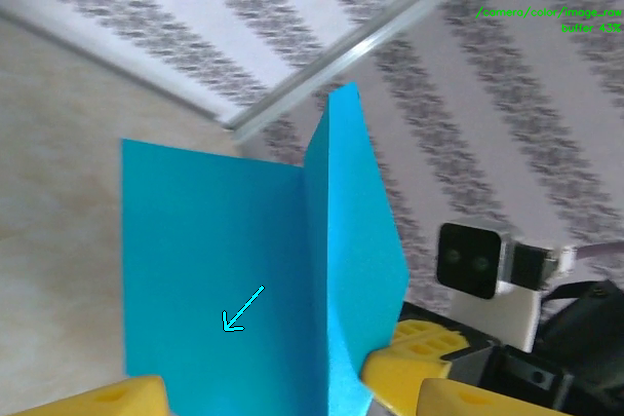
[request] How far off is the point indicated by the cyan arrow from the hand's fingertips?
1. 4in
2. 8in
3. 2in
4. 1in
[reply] 1
